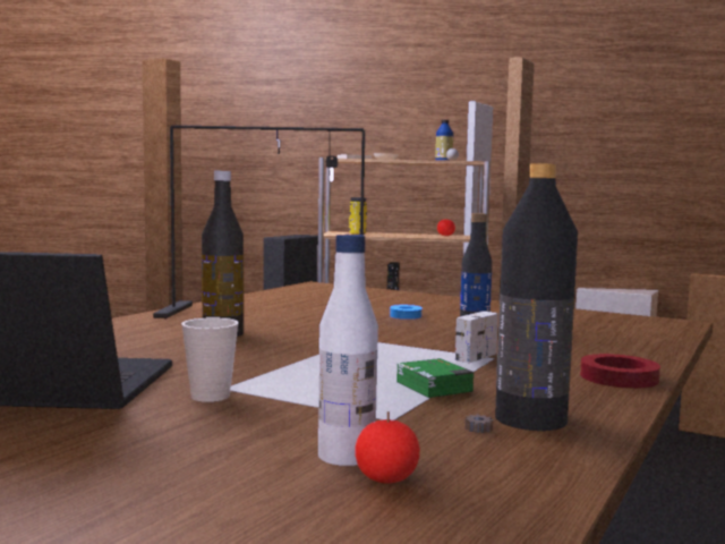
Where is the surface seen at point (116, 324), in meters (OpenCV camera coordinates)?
(-0.481, 0.103, 1.431)

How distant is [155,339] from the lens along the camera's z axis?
1.306 m

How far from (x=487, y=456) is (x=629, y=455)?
0.508ft

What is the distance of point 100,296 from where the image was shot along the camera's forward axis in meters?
0.842

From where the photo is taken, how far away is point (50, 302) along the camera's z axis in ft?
2.782

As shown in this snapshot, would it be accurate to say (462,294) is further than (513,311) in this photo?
Yes

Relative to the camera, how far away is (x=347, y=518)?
2.033ft

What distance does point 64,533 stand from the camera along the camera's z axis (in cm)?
58.8

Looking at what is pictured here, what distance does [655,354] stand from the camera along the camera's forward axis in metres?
1.256

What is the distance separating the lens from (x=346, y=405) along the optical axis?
729 millimetres

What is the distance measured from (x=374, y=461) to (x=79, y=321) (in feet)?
1.332

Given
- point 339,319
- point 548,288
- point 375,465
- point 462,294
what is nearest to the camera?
point 375,465

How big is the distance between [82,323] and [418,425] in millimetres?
413

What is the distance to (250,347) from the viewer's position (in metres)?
1.256

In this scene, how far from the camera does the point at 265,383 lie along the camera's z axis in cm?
102.7

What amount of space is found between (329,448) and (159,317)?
0.855m

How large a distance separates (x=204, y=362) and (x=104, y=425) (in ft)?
0.467

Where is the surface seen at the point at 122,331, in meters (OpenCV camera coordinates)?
(-0.447, 0.111, 1.369)

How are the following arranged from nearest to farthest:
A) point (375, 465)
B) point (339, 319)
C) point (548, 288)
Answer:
point (375, 465) < point (339, 319) < point (548, 288)

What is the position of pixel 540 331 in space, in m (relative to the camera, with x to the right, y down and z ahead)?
(0.206, 0.069, 0.834)

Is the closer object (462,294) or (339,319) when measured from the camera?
(339,319)

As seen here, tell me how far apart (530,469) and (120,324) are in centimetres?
95.6
